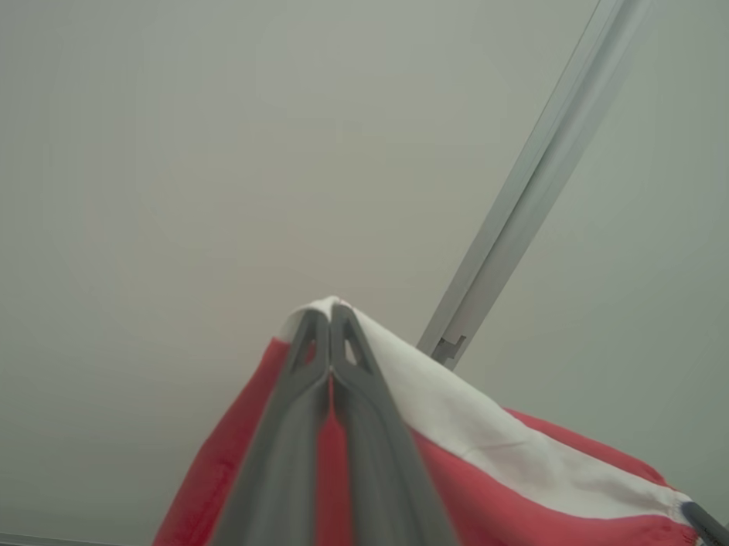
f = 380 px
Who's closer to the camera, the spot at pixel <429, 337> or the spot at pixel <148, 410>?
the spot at pixel <148, 410>
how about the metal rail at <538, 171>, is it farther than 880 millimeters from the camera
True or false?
false
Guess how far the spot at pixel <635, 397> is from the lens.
629 millimeters
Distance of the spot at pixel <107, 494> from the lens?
395 millimeters
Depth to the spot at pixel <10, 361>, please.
313 millimeters
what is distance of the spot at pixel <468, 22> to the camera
337 millimeters
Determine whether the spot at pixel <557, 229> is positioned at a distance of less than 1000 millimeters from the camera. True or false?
true
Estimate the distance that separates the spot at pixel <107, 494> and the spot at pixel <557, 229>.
602 millimeters
